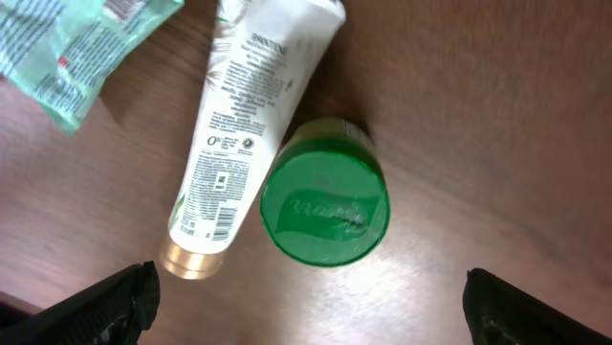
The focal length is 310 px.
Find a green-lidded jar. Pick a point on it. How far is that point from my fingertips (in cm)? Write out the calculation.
Where the fingertips would meet: pixel (302, 285), depth ≈ 9.5 cm
Green-lidded jar: pixel (326, 209), depth ≈ 15.5 cm
Forward = object depth − fingertip depth = 15.5 − 9.5 = 6.0 cm
Right of the fingertips ≈ 1.2 cm
Down from the fingertips ≈ -1.6 cm
Straight-line distance = √(forward² + right² + down²) = √(6.0² + 1.2² + (-1.6)²) = 6.3 cm
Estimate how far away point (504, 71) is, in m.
0.199
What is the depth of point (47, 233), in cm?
28.8
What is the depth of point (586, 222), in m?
0.228
